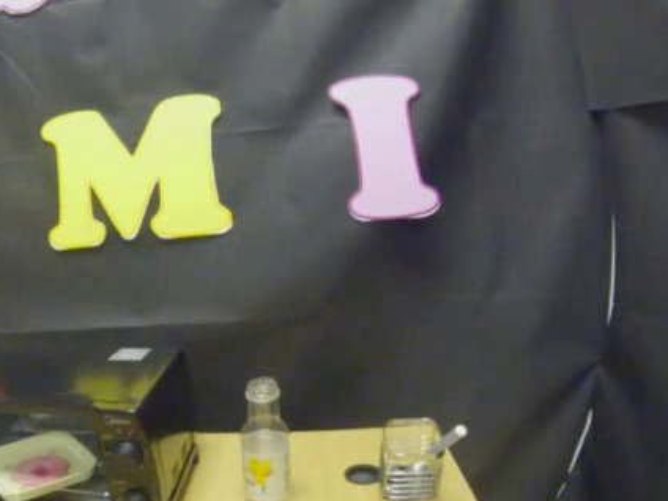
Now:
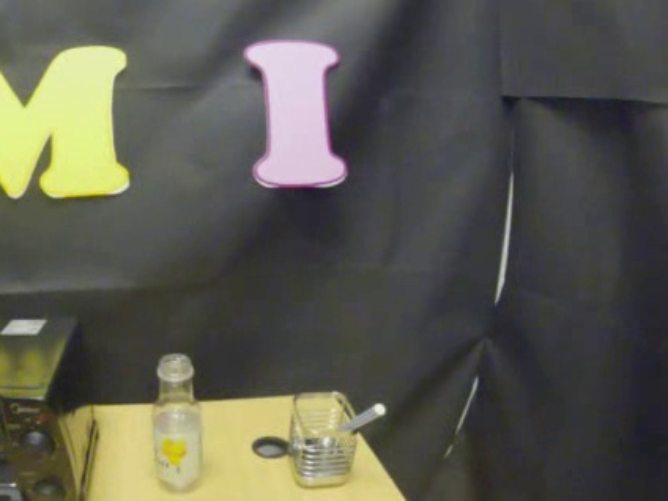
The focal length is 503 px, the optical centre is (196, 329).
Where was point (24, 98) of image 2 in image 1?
[131, 146]
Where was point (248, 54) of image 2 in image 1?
[331, 92]
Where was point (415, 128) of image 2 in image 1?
[507, 151]
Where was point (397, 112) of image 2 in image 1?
[487, 137]
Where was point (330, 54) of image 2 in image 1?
[410, 85]
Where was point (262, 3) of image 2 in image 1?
[338, 41]
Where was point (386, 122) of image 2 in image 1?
[477, 148]
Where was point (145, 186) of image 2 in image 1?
[248, 225]
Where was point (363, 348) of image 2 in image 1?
[471, 380]
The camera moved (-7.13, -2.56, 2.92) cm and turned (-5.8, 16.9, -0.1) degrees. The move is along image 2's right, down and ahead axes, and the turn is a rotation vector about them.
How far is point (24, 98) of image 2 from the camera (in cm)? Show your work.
In image 1: (131, 146)
Lens distortion: too large to triangulate
Depth: about 72.3 cm
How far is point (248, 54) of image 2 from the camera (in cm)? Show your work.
In image 1: (331, 92)
Lens distortion: too large to triangulate
Depth: about 73.9 cm
